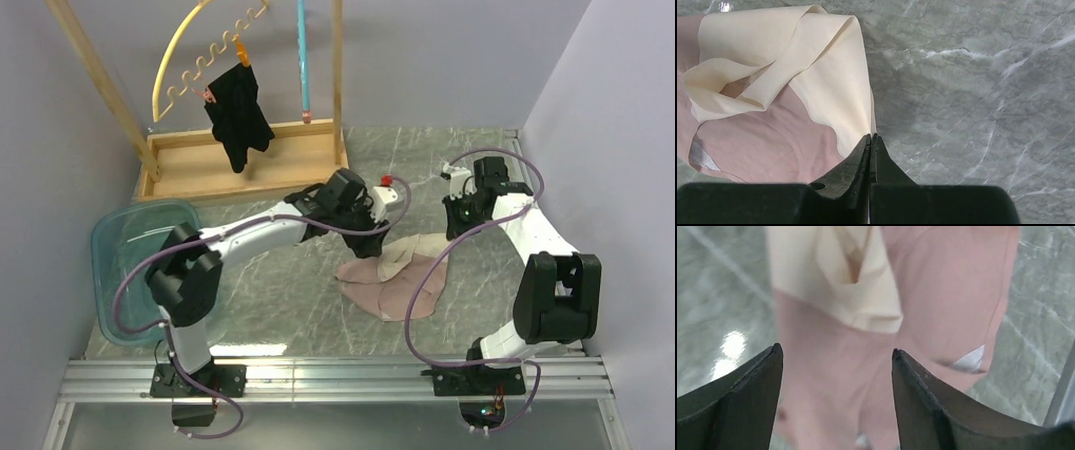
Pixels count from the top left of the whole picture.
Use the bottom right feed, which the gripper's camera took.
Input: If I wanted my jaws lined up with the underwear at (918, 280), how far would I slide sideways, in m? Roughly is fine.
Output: 0.06m to the right.
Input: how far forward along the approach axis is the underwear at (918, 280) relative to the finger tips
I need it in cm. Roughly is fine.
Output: Around 11cm.
